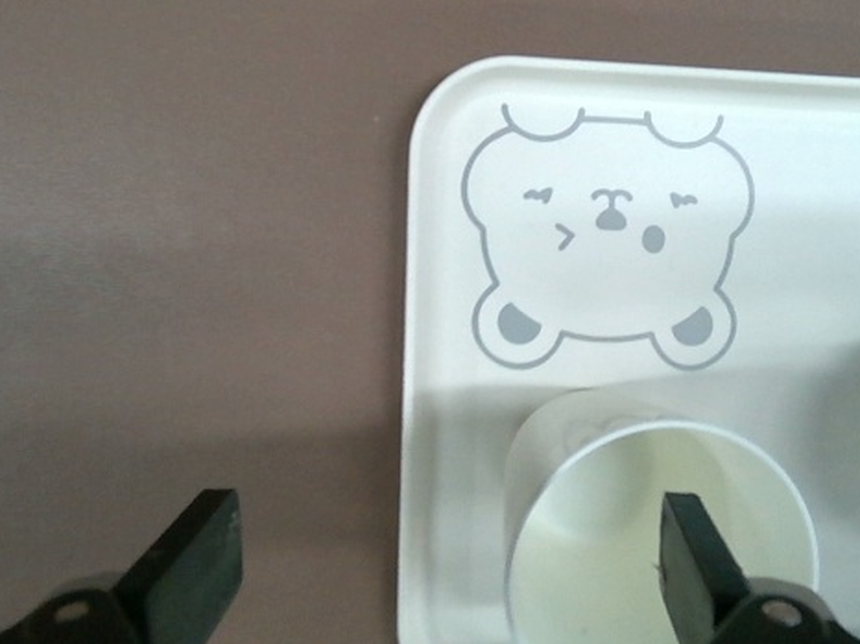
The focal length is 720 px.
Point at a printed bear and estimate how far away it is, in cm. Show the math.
Location: (609, 220)
Endpoints: (482, 238), (735, 238)
Apparent size = 735 - 482 = 253 px
Actual size ≈ 9.0 cm
Depth = focal length * actual size / apparent size = 720 * 9.0 / 253 = 25.6 cm
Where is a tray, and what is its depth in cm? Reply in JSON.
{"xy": [740, 248], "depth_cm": 25.4}
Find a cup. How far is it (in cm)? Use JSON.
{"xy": [565, 617], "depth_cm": 20.6}
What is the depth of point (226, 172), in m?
0.238
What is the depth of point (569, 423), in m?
0.215
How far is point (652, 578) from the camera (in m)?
0.237
